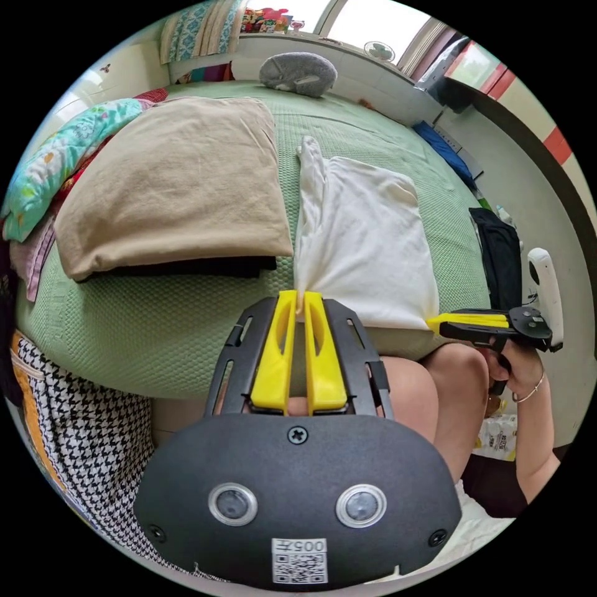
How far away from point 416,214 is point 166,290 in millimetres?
481

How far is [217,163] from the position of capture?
15.3 cm

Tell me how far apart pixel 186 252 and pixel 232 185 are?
0.304 ft

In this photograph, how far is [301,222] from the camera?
23.8 centimetres

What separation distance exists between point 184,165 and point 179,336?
0.198m

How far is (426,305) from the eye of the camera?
10.36 inches

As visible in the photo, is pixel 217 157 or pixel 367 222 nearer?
pixel 217 157

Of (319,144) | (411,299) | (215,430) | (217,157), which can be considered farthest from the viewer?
(319,144)

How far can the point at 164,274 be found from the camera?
0.556 ft

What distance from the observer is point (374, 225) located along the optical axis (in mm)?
272

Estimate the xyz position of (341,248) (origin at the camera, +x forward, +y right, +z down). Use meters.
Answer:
(0.243, 0.057, -0.077)

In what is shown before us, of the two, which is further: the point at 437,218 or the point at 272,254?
the point at 437,218

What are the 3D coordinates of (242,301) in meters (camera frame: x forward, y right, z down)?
(0.207, -0.073, 0.001)

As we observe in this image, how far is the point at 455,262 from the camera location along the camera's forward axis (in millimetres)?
318

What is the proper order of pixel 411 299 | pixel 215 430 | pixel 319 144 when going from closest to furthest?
1. pixel 215 430
2. pixel 411 299
3. pixel 319 144

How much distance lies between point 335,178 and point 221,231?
24.5 cm

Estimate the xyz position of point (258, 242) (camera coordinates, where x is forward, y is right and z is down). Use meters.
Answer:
(0.170, -0.045, -0.060)

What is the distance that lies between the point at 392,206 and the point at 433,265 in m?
0.146

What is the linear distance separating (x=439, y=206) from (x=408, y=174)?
0.442 ft

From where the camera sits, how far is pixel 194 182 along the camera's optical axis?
0.457 feet

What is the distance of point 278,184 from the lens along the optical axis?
199 millimetres

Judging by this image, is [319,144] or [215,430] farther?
[319,144]

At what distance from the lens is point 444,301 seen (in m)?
0.276
